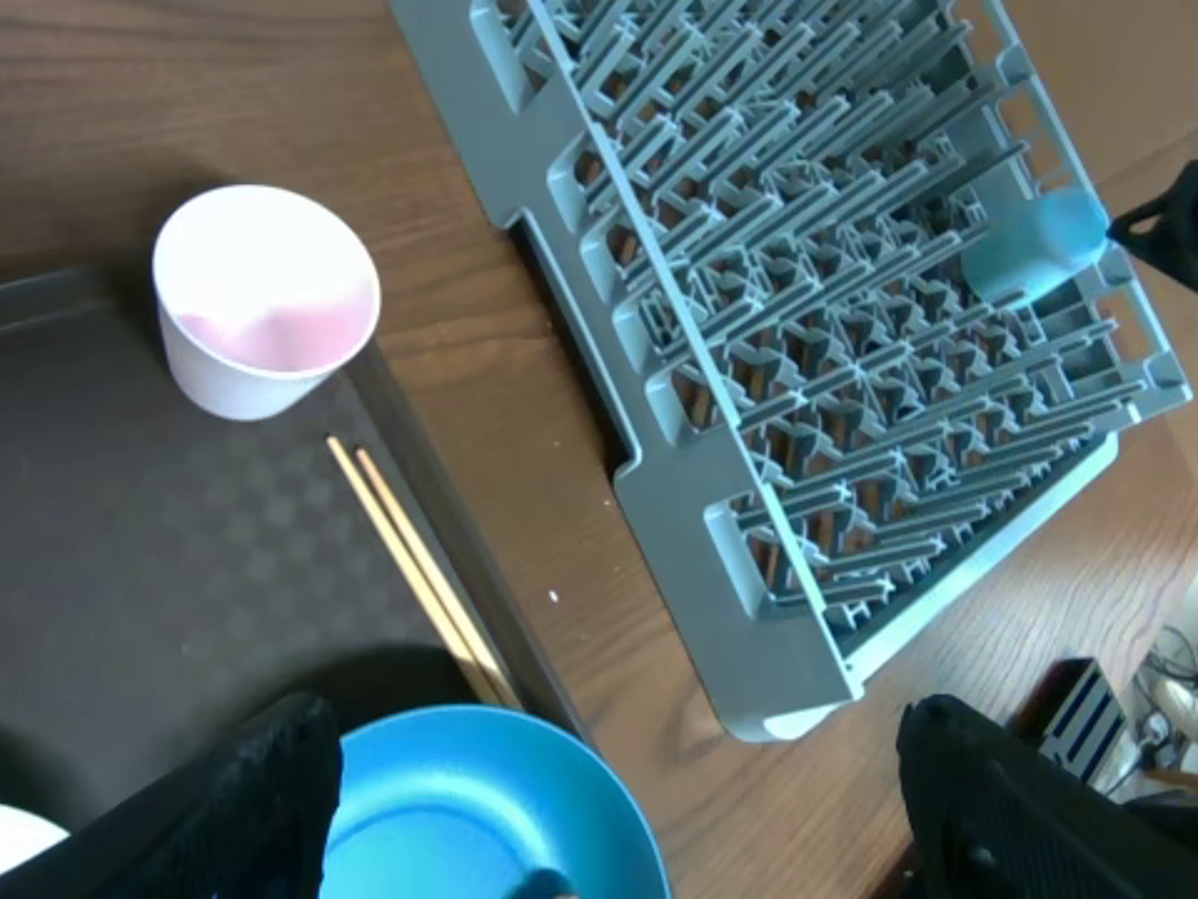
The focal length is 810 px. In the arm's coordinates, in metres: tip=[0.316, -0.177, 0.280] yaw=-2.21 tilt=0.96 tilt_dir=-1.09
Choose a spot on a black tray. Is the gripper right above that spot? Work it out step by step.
Black tray: pixel (153, 583)
Where the gripper would land: (240, 749)
Error right in the image ≈ -0.042 m
Error up in the image ≈ 0.062 m
Image right, in the arm's axes = (cos(yaw), sin(yaw)) = (cos(-2.21), sin(-2.21)) = (-0.597, -0.803)
Image up, in the arm's axes = (-sin(yaw), cos(yaw)) = (0.803, -0.597)
Move = error right × image right + error up × image up = -0.042 × (-0.597, -0.803) + 0.062 × (0.803, -0.597) = (0.075, -0.003) m
Goal = tip + move = (0.316, -0.177) + (0.075, -0.003) = (0.391, -0.180) m
Length of the move = √(0.075² + (-0.003)²) = 0.075 m
Lined up (within 0.02 m)? 0.075 ≥ 0.02, so no
